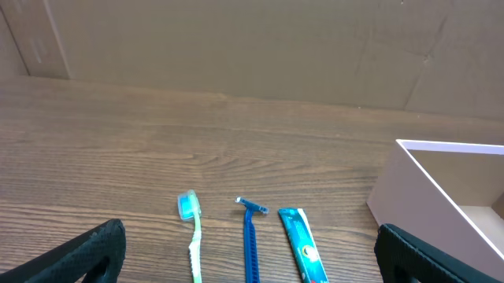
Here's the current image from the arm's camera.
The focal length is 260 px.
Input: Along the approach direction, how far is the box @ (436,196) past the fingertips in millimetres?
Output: Approx. 118 millimetres.
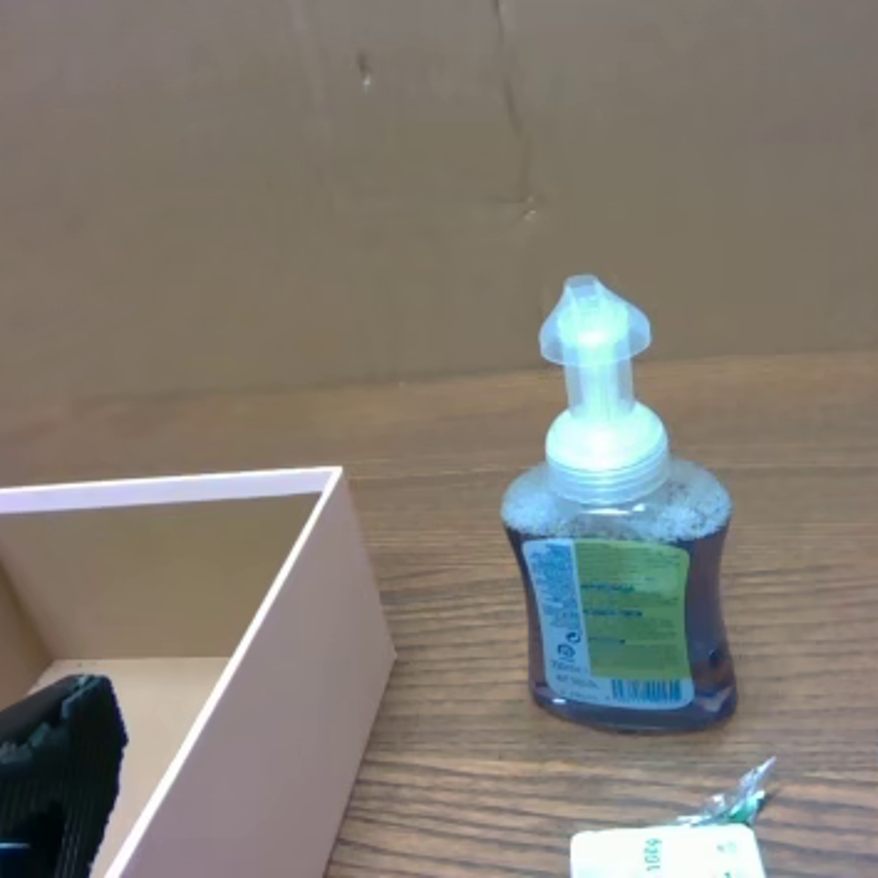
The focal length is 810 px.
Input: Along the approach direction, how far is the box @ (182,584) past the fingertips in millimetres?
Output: Approx. 235 millimetres.
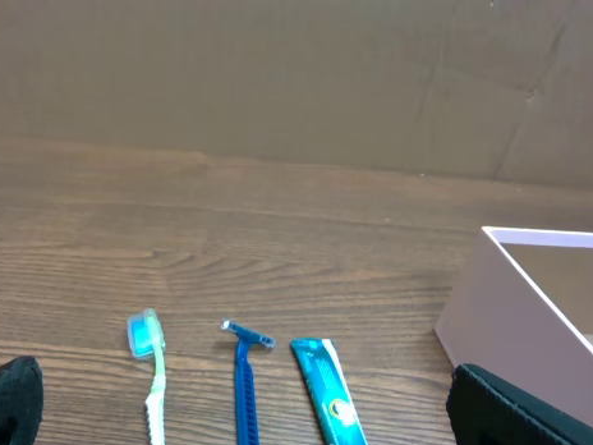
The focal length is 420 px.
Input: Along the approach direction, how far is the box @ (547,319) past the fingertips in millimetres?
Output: Approx. 119 millimetres.
